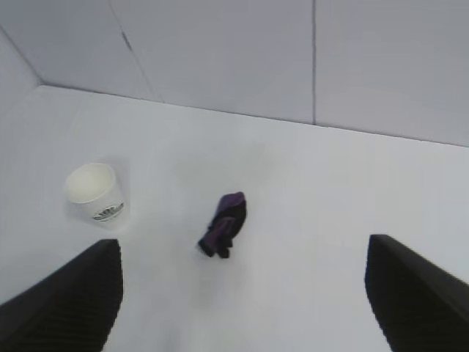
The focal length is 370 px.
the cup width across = 10.5 centimetres
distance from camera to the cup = 63.8 centimetres
